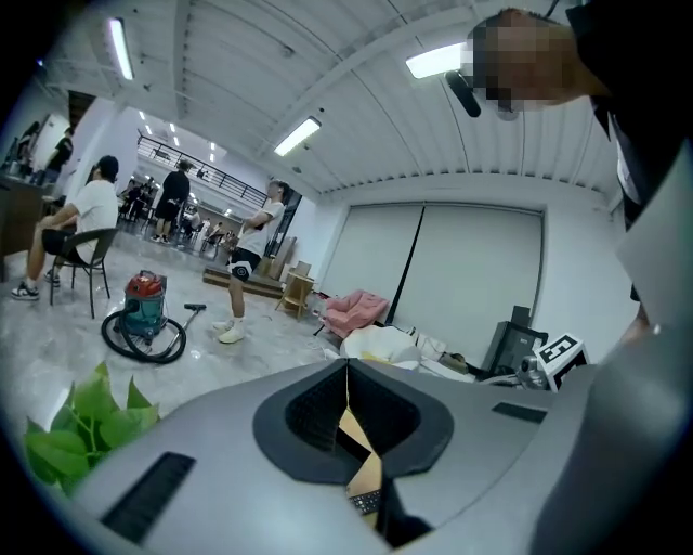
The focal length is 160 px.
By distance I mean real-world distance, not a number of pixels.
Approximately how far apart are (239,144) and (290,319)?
367.5 cm

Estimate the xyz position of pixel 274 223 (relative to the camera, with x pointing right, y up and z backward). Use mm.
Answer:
(-654, 522, -1429)

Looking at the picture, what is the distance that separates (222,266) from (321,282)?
2.254m

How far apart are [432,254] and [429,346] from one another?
129.4cm

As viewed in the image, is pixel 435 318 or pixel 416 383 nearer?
pixel 416 383

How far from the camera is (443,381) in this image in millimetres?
70

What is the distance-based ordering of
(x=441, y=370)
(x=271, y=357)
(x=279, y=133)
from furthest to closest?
1. (x=279, y=133)
2. (x=441, y=370)
3. (x=271, y=357)

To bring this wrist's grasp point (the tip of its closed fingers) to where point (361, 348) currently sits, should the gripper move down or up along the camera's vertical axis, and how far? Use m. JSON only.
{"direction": "down", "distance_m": 0.745}

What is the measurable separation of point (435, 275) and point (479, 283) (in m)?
0.586

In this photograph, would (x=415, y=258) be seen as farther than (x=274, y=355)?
Yes

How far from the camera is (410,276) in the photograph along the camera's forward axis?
7.796 ft

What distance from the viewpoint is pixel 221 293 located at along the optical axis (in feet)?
7.585

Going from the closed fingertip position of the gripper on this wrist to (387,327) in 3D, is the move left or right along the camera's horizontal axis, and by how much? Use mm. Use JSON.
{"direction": "right", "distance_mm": 552}

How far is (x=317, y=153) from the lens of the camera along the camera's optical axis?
252.3 centimetres

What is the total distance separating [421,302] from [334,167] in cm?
290.6

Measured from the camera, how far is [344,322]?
1967 mm

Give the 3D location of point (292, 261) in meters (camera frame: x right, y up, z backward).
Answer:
(-1.388, 0.476, -4.315)

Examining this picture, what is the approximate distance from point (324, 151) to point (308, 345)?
309.2 cm

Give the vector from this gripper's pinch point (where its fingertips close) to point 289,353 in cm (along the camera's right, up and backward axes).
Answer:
(-57.0, -71.8, -145.3)

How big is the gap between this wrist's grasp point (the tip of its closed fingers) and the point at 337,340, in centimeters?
248.6

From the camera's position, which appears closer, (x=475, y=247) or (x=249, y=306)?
(x=475, y=247)

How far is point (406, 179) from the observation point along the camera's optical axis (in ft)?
7.985

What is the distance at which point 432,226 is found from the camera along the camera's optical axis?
2.303 meters

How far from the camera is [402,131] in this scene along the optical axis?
1.584 m

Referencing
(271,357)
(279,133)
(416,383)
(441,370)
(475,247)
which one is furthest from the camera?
(279,133)

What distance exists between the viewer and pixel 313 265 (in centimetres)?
368.2

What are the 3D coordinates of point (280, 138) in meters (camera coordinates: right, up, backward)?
(-1.071, 2.400, -2.170)
